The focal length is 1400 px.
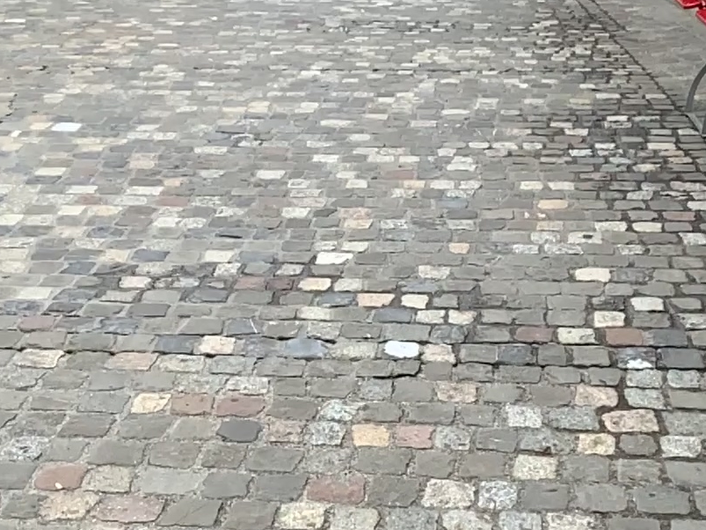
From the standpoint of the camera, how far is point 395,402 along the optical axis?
9.79ft

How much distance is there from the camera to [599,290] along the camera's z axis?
11.7ft

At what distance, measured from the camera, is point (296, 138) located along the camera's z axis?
5015 mm

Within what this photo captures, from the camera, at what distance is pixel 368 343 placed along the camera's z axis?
328 centimetres

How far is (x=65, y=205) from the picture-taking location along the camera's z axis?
431 centimetres

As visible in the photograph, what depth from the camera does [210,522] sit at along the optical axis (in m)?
2.55

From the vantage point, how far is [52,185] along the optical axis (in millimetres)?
4512

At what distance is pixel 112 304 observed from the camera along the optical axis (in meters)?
3.53
